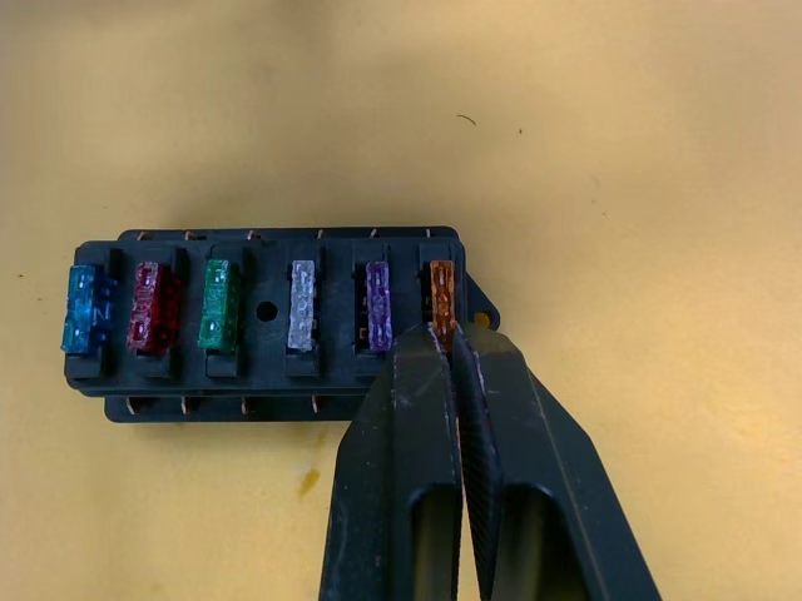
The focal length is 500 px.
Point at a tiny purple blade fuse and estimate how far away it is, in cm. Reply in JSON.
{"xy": [377, 272], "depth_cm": 10.9}
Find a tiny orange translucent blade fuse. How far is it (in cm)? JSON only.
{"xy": [444, 322], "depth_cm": 10.6}
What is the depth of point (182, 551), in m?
0.12
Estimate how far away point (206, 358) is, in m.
0.11
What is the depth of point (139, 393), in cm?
10.9
